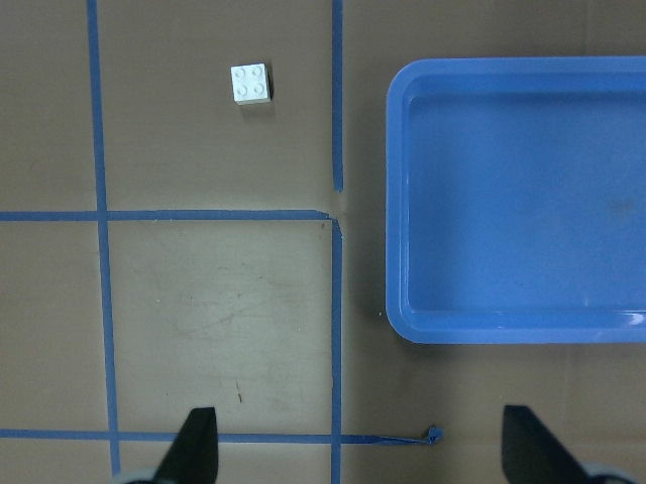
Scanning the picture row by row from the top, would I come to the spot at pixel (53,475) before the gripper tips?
No.
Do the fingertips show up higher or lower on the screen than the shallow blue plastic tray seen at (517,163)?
Lower.
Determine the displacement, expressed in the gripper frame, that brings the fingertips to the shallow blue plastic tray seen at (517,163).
176 mm to the right, 104 mm up and 311 mm forward.
